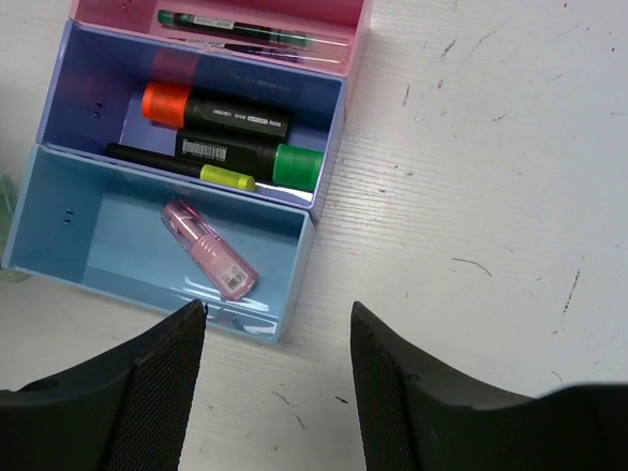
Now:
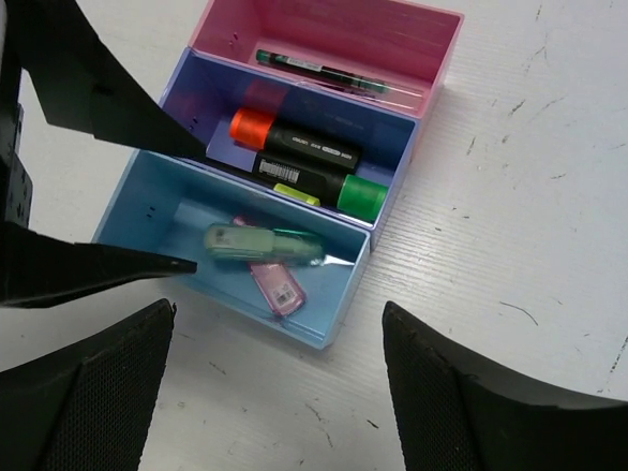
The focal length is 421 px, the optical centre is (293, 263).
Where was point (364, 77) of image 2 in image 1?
[283, 31]
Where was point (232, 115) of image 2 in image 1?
[142, 91]
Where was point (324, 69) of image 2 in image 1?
[236, 25]
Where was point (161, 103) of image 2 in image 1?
[51, 92]
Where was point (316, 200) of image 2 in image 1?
[249, 177]
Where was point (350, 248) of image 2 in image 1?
[293, 224]
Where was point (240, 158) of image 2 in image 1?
[160, 140]
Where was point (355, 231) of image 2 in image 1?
[293, 212]
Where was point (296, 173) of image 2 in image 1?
[223, 150]
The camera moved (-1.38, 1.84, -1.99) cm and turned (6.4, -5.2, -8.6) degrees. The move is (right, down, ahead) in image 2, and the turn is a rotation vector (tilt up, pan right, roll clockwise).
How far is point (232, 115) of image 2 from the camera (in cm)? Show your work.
In image 1: (142, 91)
Lens distortion: small
Corrected for the turn = (142, 91) rotated by (-6.4, 5.2, 8.6) degrees = (211, 131)
Disparity in x = 211 - 232 = -21 px
Pixels from centre = 211 - 293 = -82 px
Depth = (focal length · move right - pixels from centre · move ahead) / disparity = (421 · (-1.38) - (-82) · (-1.99)) / (-21) = (-580.98 - 163.18) / (-21) = -744.16 / (-21) = 35.4 cm
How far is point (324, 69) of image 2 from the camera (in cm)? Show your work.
In image 1: (236, 25)
Lens distortion: small
Corrected for the turn = (236, 25) rotated by (-6.4, 5.2, 8.6) degrees = (307, 82)
Disparity in x = 307 - 324 = -17 px
Pixels from centre = 307 - 293 = 14 px
Depth = (focal length · move right - pixels from centre · move ahead) / disparity = (421 · (-1.38) - 14 · (-1.99)) / (-17) = (-580.98 - (-27.86)) / (-17) = -553.12 / (-17) = 32.5 cm
